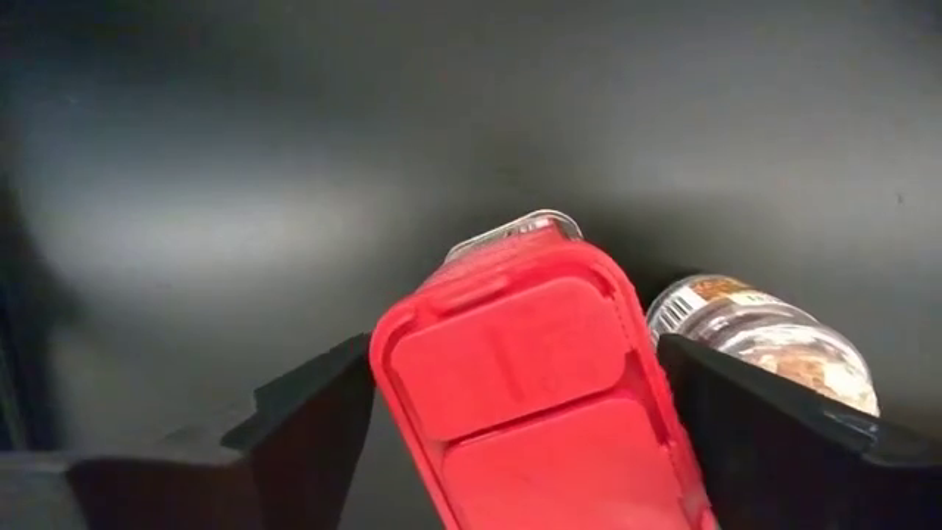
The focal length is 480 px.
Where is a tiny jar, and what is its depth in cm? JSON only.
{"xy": [766, 331], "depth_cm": 10.5}
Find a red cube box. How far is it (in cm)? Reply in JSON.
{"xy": [515, 370], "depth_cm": 7.9}
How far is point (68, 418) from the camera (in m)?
0.195
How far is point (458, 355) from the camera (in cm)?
8.0
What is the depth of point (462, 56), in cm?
15.0
